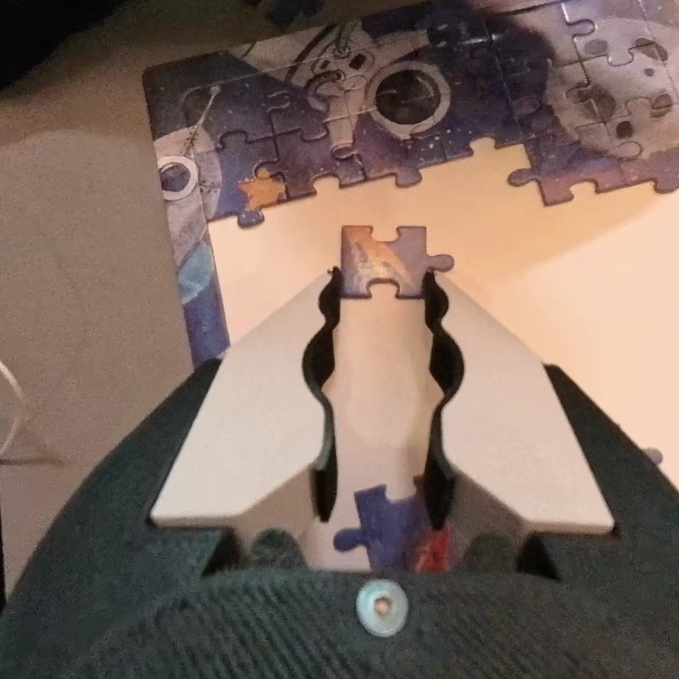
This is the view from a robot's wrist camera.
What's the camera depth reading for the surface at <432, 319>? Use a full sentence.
Judging by eye, the surface at <432, 319> is 126 millimetres from the camera.
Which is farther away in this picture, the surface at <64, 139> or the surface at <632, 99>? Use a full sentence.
Between the surface at <64, 139> and the surface at <632, 99>, the object deeper in the scene is the surface at <64, 139>.
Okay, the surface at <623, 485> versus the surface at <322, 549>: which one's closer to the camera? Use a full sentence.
Between the surface at <623, 485> and the surface at <322, 549>, the one more in the foreground is the surface at <623, 485>.
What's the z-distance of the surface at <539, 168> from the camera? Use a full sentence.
The estimated depth of the surface at <539, 168> from the camera is 151 millimetres.
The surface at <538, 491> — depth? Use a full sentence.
The range from the camera to the surface at <538, 491> is 66 millimetres.
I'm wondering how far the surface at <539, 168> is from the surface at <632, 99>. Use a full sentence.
The surface at <632, 99> and the surface at <539, 168> are 48 millimetres apart.
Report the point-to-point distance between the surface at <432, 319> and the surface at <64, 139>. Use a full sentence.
The estimated distance from the surface at <64, 139> to the surface at <432, 319> is 163 millimetres.
